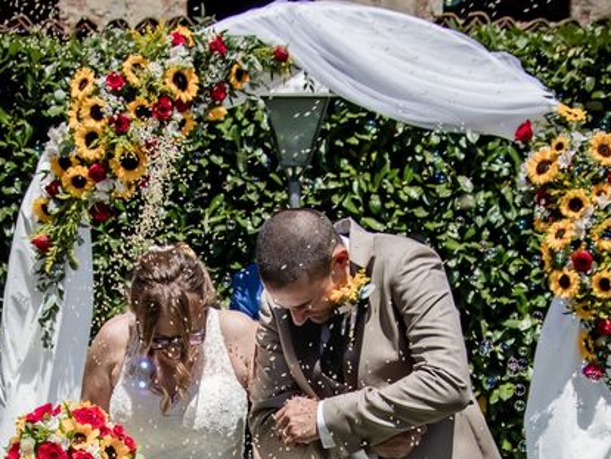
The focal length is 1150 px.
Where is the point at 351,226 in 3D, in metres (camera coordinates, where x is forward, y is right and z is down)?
(3.70, 0.15, -0.01)

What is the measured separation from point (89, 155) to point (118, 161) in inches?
6.0

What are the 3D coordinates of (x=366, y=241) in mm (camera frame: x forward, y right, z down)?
(3625, 193, 37)

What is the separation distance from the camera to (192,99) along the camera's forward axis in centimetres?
604

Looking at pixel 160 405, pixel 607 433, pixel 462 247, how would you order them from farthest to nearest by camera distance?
pixel 462 247 → pixel 607 433 → pixel 160 405

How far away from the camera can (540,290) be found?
7735mm

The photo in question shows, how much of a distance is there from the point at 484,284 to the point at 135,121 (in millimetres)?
2890

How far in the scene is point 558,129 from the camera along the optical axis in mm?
6378

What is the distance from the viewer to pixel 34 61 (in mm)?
7421

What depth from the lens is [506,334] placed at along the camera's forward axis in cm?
773

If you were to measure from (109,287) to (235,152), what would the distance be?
123 cm

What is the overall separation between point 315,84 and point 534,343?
2641 millimetres

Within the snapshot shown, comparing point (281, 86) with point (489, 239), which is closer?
point (281, 86)

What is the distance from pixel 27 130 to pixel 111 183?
5.79ft

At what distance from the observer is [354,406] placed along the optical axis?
3.33 metres

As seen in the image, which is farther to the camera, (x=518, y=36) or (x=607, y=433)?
(x=518, y=36)

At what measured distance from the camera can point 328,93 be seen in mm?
6045

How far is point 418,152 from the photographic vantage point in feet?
24.9

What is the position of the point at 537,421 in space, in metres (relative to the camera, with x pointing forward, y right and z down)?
(6.15, 1.23, 1.02)

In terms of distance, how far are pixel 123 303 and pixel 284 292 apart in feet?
14.1

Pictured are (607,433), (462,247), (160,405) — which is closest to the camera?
(160,405)

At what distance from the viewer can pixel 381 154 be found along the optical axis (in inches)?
300

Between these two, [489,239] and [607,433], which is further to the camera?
[489,239]
